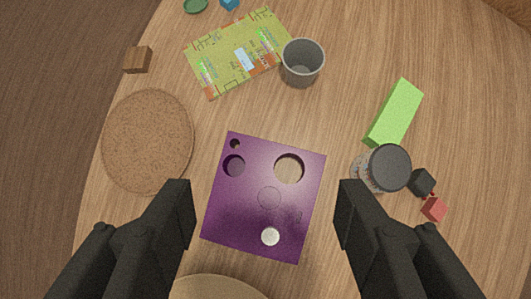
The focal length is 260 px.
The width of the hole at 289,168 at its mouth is 0.05 m.
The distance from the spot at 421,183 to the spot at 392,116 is 0.13 m.
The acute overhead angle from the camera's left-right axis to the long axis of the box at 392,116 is 55 deg.
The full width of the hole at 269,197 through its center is 0.04 m.
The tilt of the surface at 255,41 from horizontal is 0 deg.
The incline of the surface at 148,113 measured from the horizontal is 0 deg.
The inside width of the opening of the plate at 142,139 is 0.21 m.
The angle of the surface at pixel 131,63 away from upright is 90 deg.
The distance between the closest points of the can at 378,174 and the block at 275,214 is 0.06 m.
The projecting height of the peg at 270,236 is 0.02 m.
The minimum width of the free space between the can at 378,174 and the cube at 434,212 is 0.10 m.
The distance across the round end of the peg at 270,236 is 0.03 m.
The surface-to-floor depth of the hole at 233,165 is 0.04 m.
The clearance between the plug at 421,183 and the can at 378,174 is 0.04 m.
